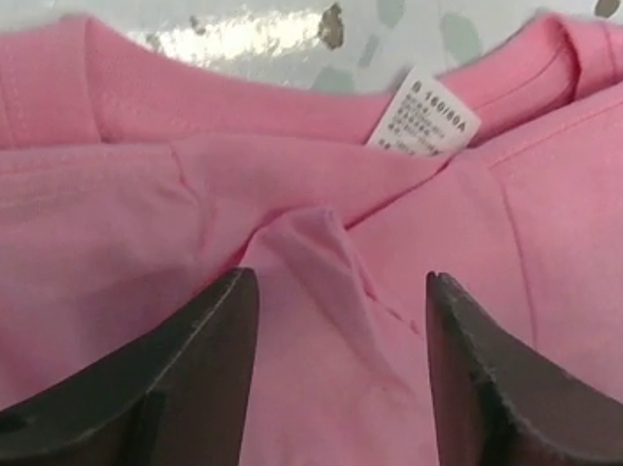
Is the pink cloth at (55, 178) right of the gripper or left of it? left
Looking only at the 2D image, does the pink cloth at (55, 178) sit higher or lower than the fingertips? higher
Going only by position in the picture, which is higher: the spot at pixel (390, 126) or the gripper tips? the spot at pixel (390, 126)
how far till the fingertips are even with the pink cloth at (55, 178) 1.8 cm
